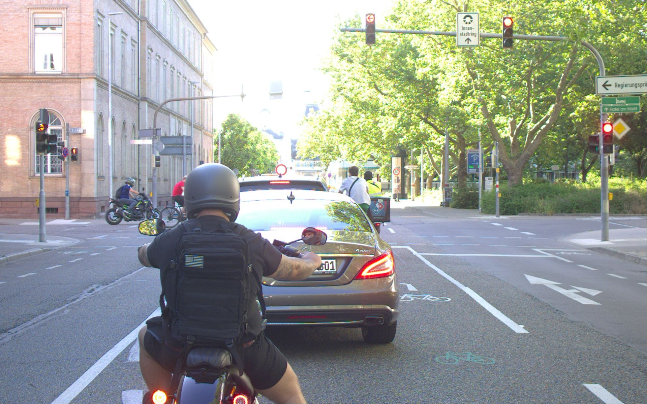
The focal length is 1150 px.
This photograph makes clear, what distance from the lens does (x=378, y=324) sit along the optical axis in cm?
981

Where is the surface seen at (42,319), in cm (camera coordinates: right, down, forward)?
(-323, 140, 1340)

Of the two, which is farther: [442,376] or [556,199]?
[556,199]

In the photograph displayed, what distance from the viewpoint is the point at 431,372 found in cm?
939

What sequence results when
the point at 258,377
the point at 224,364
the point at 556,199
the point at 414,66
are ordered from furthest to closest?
the point at 414,66, the point at 556,199, the point at 258,377, the point at 224,364

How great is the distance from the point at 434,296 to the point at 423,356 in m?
5.30

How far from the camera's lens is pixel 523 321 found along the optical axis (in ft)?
42.4

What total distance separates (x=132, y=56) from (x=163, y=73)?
8.60 metres

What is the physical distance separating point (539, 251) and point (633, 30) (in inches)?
1035

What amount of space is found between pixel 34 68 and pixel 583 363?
41565 millimetres

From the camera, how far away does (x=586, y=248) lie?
91.3ft

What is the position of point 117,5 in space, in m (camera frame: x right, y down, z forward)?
(-9.10, -8.56, 51.66)

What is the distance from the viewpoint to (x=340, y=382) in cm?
879

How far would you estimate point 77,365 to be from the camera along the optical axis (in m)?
9.79

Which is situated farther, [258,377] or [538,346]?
[538,346]

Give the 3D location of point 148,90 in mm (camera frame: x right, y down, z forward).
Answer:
(-9025, -5579, 60322)

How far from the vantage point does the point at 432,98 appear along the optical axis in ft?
228

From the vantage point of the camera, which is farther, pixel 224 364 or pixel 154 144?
pixel 154 144

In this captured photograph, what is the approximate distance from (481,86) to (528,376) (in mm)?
48709

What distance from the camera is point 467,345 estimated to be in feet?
35.8

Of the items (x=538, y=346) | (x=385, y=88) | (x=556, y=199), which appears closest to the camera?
(x=538, y=346)

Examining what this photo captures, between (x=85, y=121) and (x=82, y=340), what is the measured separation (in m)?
38.0

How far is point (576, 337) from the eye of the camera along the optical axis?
11458 mm
